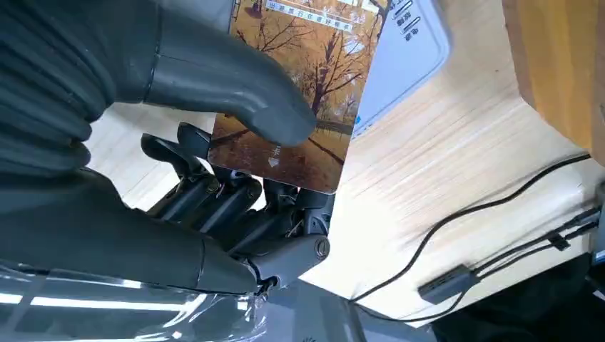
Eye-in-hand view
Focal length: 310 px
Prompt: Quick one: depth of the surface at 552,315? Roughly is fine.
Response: 51 cm

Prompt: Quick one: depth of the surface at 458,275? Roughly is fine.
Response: 38 cm

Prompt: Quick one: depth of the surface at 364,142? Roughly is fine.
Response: 20 cm

